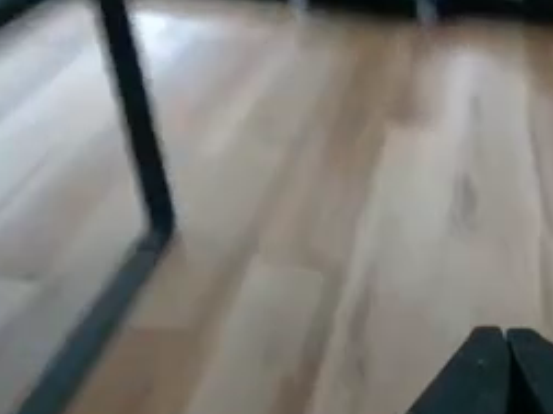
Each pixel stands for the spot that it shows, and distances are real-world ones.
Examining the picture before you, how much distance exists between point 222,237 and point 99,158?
105 millimetres

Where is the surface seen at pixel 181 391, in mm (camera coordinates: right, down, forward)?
(-34, 69, 276)

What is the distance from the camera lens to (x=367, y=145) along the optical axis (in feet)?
1.39

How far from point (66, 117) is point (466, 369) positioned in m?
0.41

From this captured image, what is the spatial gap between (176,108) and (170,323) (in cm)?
19.8

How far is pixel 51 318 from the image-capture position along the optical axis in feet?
1.03

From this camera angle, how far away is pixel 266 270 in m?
0.33

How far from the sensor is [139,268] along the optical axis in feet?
1.11

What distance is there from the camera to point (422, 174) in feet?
1.29

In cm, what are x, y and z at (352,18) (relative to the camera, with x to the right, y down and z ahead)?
(6.5, -15.6, 60.2)

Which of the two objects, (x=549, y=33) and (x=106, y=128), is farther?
(x=549, y=33)

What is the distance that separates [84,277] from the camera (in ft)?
1.11

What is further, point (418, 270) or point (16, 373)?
point (418, 270)

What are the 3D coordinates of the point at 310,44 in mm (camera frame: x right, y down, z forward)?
(28, -123, 556)

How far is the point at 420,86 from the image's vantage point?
489mm

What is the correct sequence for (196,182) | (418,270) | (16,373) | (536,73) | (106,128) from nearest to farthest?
(16,373)
(418,270)
(196,182)
(106,128)
(536,73)

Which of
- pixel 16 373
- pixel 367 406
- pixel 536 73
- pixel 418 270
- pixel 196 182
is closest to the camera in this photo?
pixel 367 406

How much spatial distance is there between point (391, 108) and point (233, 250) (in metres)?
0.17

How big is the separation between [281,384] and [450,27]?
40.9 cm

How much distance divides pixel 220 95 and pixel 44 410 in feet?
0.86

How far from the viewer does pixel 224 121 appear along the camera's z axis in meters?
0.46

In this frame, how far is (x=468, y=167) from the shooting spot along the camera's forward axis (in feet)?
1.30

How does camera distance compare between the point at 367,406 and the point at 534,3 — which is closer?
the point at 367,406
